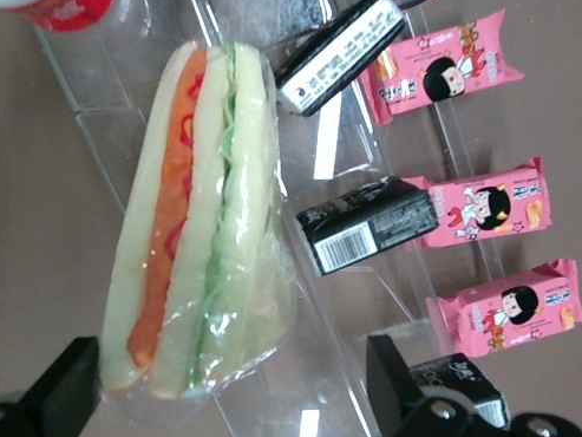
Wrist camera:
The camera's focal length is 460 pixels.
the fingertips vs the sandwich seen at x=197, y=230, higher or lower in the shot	Lower
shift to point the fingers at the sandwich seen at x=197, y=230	Left by 0.01 m; up by 0.04 m
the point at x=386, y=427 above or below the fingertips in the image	Below
